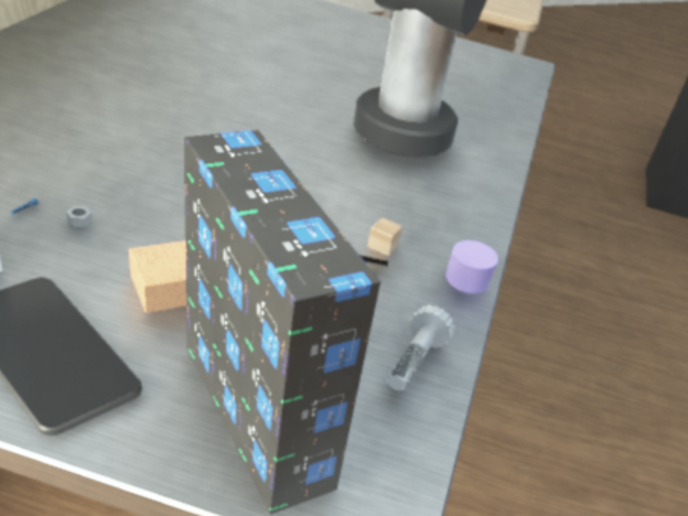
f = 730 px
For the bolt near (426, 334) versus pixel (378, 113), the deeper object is pixel (378, 113).
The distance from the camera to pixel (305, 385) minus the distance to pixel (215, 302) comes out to -8.1 centimetres.
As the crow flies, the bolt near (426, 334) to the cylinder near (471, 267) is 11.0 centimetres.
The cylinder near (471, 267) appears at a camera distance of 69.2 centimetres.
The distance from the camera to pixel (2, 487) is 118.3 centimetres.
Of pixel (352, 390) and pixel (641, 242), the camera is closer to pixel (352, 390).
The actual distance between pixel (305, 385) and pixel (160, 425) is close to 16.9 centimetres.
